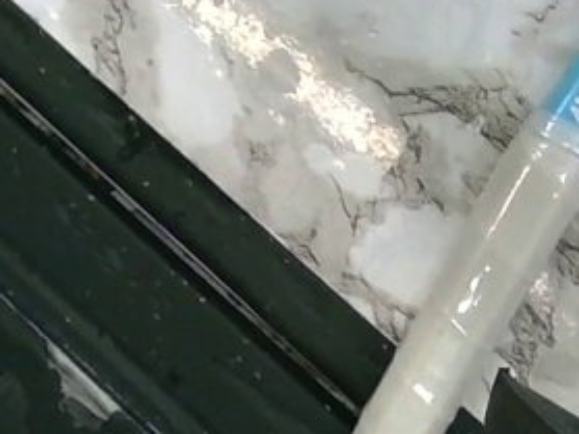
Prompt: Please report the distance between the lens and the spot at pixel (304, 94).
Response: Around 26.7 cm.

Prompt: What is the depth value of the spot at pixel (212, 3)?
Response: 27.2 cm.

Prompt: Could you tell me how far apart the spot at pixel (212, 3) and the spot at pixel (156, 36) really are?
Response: The distance is about 2.4 cm.

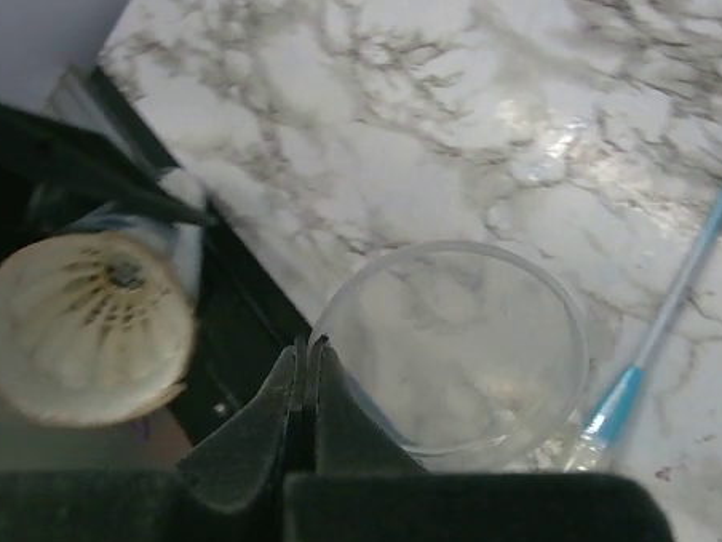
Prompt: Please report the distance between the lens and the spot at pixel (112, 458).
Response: Around 59.3 cm.

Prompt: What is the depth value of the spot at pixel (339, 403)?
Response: 10.3 cm.

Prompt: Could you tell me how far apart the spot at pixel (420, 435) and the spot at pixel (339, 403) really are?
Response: The distance is about 33.4 cm.

